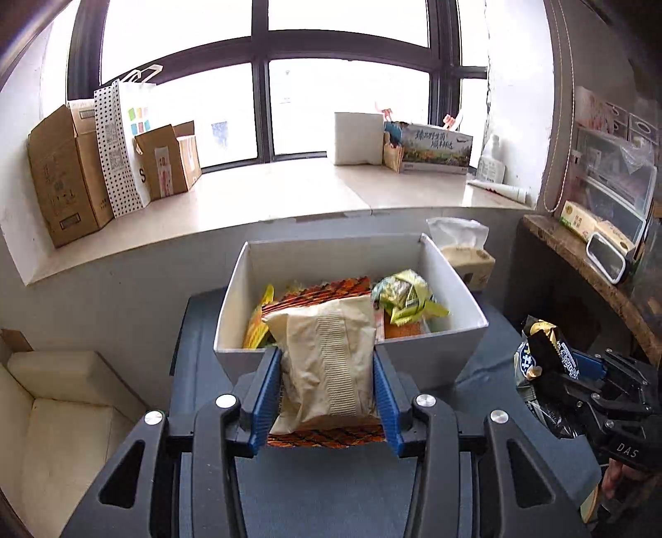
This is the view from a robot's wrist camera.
> what is distance of the spot at pixel column 138, row 244 to the camera
Tell me briefly.
38.4 centimetres, roughly.
> what is distance of the spot at pixel column 372, row 335 to the camera
Tell me briefly.
12.1 centimetres, roughly.
> what is distance of the spot at pixel column 467, row 311 to the camera
Tell me briefly.
27.9 centimetres, roughly.
> what is distance of the spot at pixel column 274, row 454 to the camera
Tell me briefly.
24.6 centimetres, roughly.
> what is distance of the spot at pixel column 222, row 228 to the camera
Tell me briefly.
40.8 centimetres, roughly.
> what is distance of the spot at pixel column 281, row 350 to the camera
Tell me briefly.
11.7 centimetres, roughly.
> How far is the spot at pixel column 372, row 335 located from the spot at pixel column 531, row 395? Tell me briefly.
roughly 14.9 centimetres
